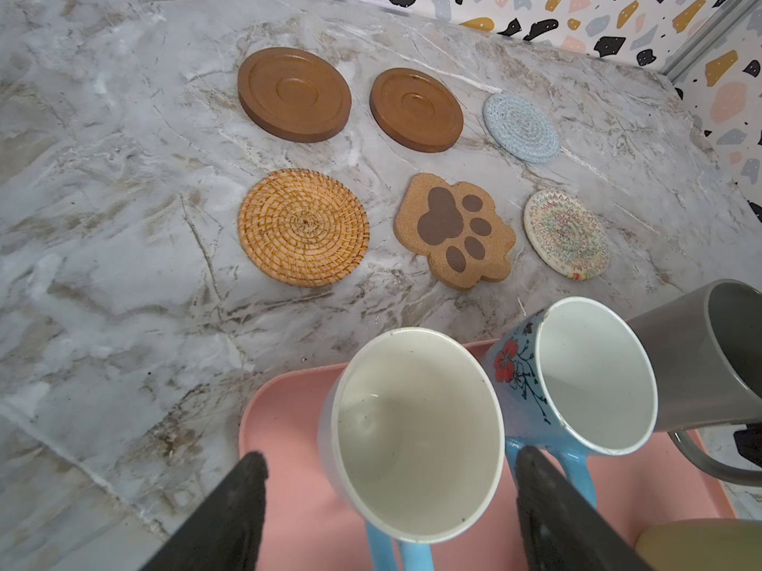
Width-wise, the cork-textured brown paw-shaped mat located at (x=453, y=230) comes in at 124 millimeters.
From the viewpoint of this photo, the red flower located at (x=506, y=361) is 214 millimeters away.
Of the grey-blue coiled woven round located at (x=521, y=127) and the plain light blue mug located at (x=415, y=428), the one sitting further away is the grey-blue coiled woven round.
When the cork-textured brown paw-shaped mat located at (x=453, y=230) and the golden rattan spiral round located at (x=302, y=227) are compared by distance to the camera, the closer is the golden rattan spiral round.
